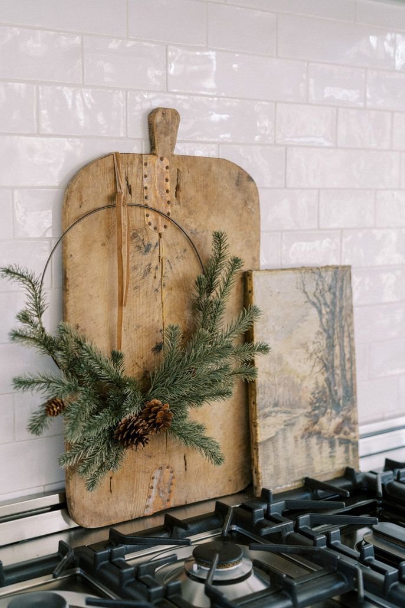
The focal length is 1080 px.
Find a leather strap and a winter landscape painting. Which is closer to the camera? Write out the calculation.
Leather strap: at (120, 248), depth ~ 159.5 cm
Winter landscape painting: at (303, 376), depth ~ 178.9 cm
Compare the depths: 159.5 < 178.9
Closer to the camera: leather strap
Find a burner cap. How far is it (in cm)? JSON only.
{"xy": [223, 551], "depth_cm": 148.9}
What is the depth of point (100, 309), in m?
1.601
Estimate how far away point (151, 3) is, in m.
1.623
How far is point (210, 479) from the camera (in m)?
1.728
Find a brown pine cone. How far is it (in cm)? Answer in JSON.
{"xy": [132, 432], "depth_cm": 153.9}
